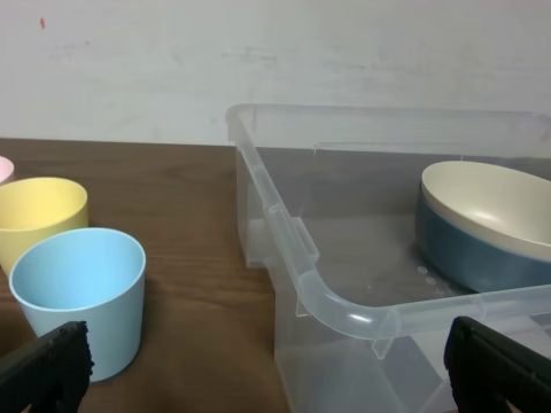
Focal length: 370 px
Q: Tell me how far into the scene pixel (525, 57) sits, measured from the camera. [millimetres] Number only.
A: 595
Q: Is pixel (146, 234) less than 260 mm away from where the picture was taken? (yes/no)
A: No.
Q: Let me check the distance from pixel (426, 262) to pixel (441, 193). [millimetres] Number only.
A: 82
